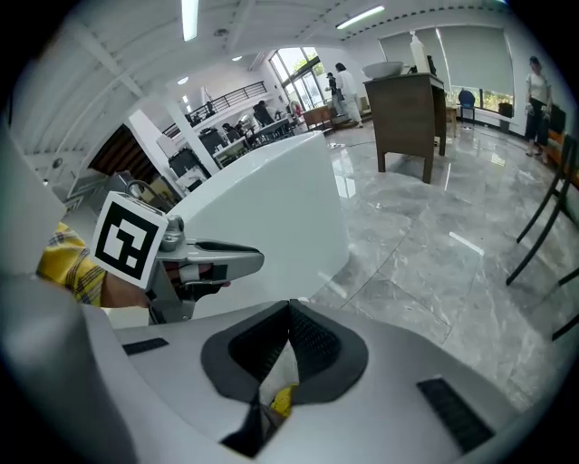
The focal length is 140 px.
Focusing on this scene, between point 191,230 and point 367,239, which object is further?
point 367,239

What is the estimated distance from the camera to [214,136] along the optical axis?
226.5 cm

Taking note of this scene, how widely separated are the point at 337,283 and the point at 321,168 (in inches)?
19.06

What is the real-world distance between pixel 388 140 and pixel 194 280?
1.28 metres

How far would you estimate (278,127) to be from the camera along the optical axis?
2596mm

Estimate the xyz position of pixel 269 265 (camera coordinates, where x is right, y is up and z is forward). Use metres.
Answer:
(-0.055, -0.094, 0.372)

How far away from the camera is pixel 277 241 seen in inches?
13.88

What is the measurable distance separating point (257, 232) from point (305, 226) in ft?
0.47

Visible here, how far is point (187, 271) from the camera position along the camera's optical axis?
0.377ft

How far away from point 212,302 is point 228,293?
53mm

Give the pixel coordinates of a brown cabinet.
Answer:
[412,117]

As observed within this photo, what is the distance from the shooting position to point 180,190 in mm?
2424

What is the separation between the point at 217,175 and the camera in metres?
0.77

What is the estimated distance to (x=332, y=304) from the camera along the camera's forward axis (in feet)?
1.70

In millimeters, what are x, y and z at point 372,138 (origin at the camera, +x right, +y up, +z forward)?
(1322, 1497, 1743)

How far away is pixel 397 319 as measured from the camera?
37.2cm

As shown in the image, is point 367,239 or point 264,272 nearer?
point 264,272

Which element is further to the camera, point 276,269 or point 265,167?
point 276,269
